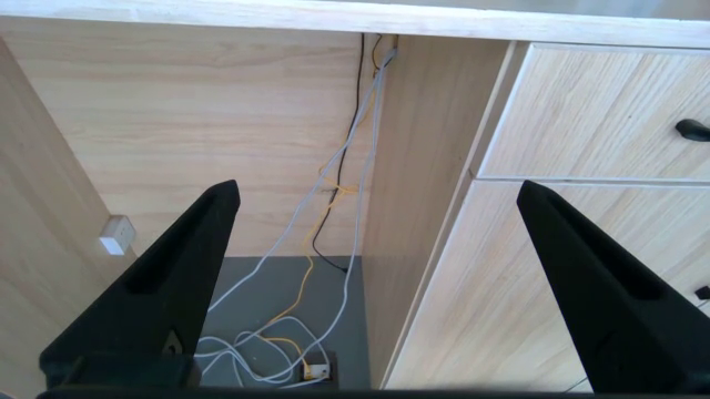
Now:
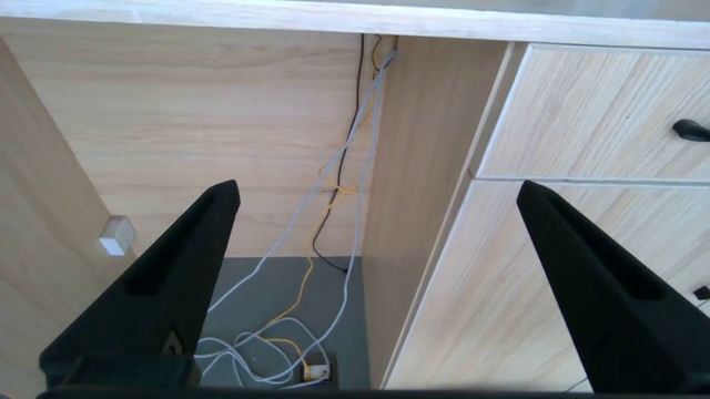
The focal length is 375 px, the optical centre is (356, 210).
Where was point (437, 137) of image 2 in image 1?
[438, 137]
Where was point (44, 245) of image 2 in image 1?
[44, 244]
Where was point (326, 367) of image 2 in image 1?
[326, 366]
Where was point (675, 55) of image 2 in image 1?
[678, 55]
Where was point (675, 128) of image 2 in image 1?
[677, 127]
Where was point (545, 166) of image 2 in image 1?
[546, 166]
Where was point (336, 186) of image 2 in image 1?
[336, 186]
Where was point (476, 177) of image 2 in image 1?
[477, 177]
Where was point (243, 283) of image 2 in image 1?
[243, 282]
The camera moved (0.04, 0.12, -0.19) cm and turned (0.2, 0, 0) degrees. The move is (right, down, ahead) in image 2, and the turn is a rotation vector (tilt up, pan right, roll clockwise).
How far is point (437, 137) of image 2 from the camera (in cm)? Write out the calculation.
Match in image 1: (438, 137)
Lens distortion: small
With the camera's turn undone = (438, 137) rotated by (-0.2, 0, 0) degrees = (438, 138)
Shift in x = 438 - 437 = 1 px, too small to triangulate
Estimated depth ≈ 50.8 cm
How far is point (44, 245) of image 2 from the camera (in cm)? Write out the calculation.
Match in image 1: (44, 244)
Lens distortion: small
With the camera's turn undone = (44, 244) rotated by (-0.2, 0, 0) degrees = (44, 245)
Shift in x = 44 - 44 = 0 px, too small to triangulate
Estimated depth ≈ 90.3 cm
